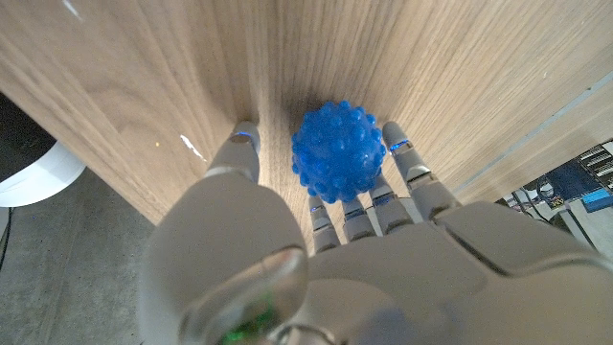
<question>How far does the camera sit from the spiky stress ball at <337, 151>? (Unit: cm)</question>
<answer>~11.1 centimeters</answer>
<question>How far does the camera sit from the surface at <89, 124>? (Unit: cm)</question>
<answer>~11.6 centimeters</answer>
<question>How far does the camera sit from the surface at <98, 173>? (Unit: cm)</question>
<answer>~14.7 centimeters</answer>
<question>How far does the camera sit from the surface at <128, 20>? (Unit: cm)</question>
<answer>~8.6 centimeters</answer>
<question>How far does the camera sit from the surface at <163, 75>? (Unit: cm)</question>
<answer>~10.6 centimeters</answer>
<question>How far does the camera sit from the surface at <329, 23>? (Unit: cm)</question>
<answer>~10.7 centimeters</answer>
